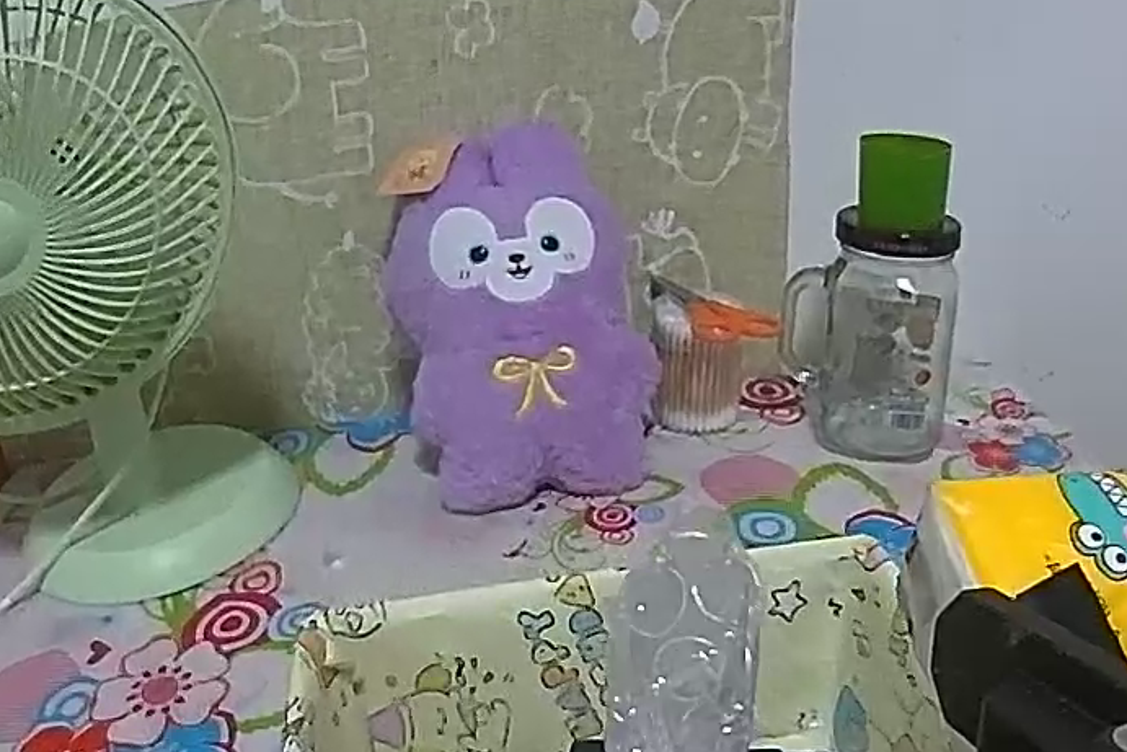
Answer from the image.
Operator: If this photo were mirrored by mistake, on which side of the purple plush would the green fan appear, right or left?
Robot: right
Operator: Would the purple plush need a longer hook than the green fan to pull it in to the camera?
Robot: yes
Operator: Trimming the picture from its right side, which would disappear sooner: the purple plush or the green fan?
Robot: the purple plush
Operator: A rangefinder aimed at the purple plush accidentally measured the green fan instead. Is the resulting reading for the purple plush too high or too low?
Robot: too low
